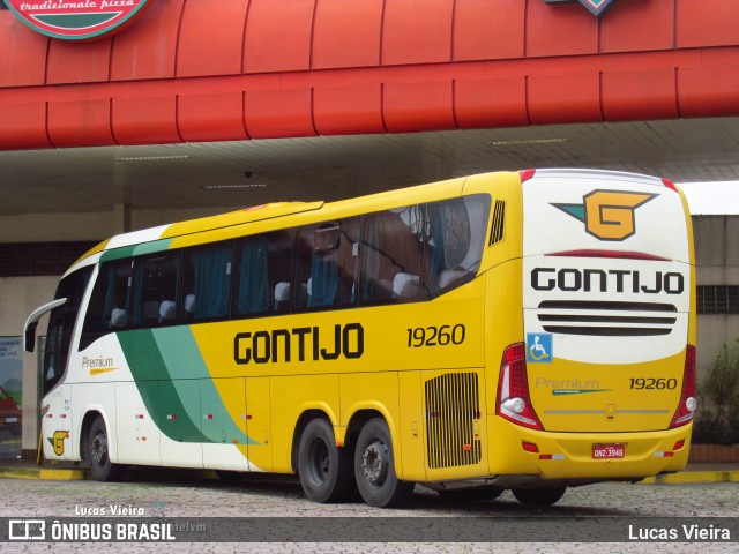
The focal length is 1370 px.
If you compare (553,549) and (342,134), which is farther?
(342,134)

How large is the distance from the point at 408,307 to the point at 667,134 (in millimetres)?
8036

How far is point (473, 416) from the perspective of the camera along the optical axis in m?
13.5

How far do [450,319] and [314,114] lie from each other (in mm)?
7483

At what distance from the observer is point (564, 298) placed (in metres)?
13.5

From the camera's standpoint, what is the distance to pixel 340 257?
15711mm

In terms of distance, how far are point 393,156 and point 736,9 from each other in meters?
6.37

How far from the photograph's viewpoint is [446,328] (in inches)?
548

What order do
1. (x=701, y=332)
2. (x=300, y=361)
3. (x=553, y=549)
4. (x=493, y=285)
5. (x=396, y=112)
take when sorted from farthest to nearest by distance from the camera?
(x=701, y=332)
(x=396, y=112)
(x=300, y=361)
(x=493, y=285)
(x=553, y=549)

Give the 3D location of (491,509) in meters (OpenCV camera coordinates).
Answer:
(1.35, 2.58, 15.16)

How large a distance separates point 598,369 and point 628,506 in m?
2.92

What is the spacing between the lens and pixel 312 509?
14.9m

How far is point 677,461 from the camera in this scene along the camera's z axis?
14.0 m

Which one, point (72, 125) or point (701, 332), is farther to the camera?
point (701, 332)

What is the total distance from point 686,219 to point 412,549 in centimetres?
529

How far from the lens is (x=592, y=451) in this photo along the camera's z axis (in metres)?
13.5

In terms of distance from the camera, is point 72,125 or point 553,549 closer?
point 553,549

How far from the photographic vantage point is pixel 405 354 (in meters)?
14.5

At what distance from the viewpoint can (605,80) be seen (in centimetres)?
1942

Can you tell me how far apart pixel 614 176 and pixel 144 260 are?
830 cm

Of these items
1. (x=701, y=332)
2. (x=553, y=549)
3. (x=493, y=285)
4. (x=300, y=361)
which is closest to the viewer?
(x=553, y=549)

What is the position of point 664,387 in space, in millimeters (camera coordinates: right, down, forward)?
(3004, 1123, 13930)

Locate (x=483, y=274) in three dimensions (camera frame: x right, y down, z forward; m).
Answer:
(1.12, -0.03, 13.52)
